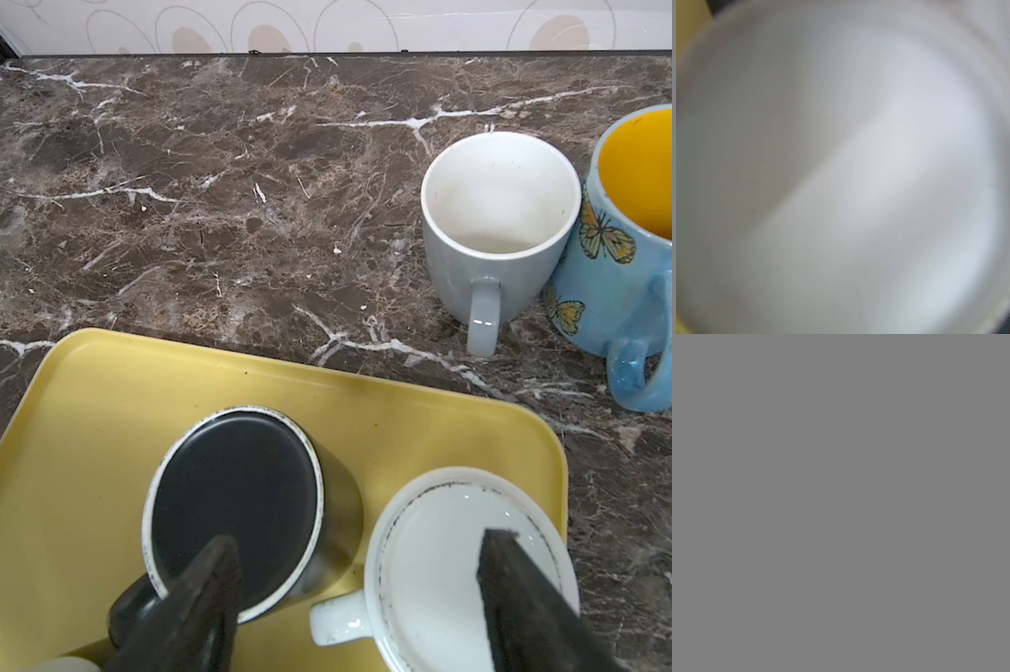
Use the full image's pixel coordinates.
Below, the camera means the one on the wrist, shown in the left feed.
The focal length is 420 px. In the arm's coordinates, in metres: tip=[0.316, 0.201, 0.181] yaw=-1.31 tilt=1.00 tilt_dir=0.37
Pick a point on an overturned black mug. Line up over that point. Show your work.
Overturned black mug: at (235, 501)
Going straight down, the gripper lands at: (395, 562)
Gap right in the picture ≈ -0.066 m
Gap up in the picture ≈ 0.022 m
Picture right, in the arm's axes = (cos(yaw), sin(yaw)) = (cos(-1.31), sin(-1.31)) = (0.258, -0.966)
Picture up, in the arm's axes = (-sin(yaw), cos(yaw)) = (0.966, 0.258)
Move = gap right * picture right + gap up * picture up = -0.066 * (0.258, -0.966) + 0.022 * (0.966, 0.258) = (0.004, 0.069) m
Goal = tip + move = (0.316, 0.201) + (0.004, 0.069) = (0.320, 0.270) m
Length of the move = sqrt(0.004^2 + 0.069^2) = 0.069 m
Lined up before the move (within 0.02 m)? 0.069 >= 0.02, so no
